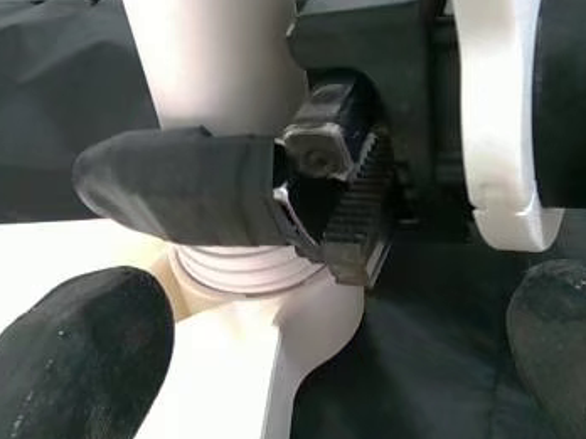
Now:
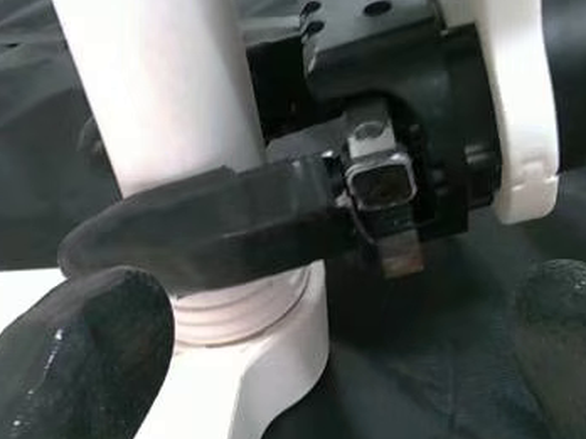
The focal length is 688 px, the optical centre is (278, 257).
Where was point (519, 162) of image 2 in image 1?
moved
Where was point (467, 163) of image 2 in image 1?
moved
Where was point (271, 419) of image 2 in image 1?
[314, 370]
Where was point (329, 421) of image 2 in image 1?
[372, 373]
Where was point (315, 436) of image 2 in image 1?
[359, 387]
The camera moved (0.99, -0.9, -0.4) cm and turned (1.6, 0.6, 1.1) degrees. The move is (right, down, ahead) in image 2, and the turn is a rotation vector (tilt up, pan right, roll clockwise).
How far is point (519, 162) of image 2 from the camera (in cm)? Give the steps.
Match in image 1: it moved, so can't triangulate
Depth by eye ~ 13.7 cm
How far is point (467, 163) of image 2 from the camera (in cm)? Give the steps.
Match in image 1: it moved, so can't triangulate
Depth by eye ~ 14.2 cm
